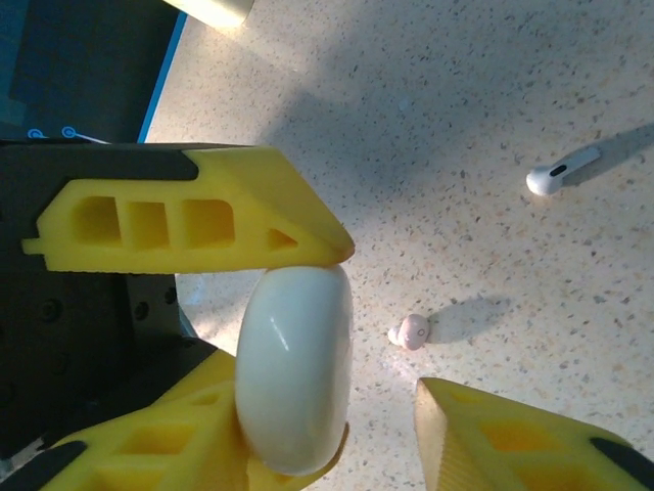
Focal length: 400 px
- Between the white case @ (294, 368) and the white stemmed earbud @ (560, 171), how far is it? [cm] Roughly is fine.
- ~17 cm
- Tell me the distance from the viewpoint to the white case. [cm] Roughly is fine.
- ~7 cm
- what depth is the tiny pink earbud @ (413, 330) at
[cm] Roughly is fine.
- ~23 cm
